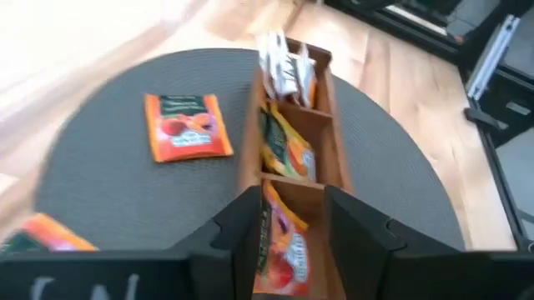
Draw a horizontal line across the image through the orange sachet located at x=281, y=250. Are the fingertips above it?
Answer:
Yes.
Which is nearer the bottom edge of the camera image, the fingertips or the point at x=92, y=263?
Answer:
The point at x=92, y=263 is nearer the bottom of the camera image than the fingertips.
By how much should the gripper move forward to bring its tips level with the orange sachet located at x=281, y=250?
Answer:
About 4.1 cm.
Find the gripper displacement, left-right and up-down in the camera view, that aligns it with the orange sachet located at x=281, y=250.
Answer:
Slide 0.3 cm left and 5.9 cm down.
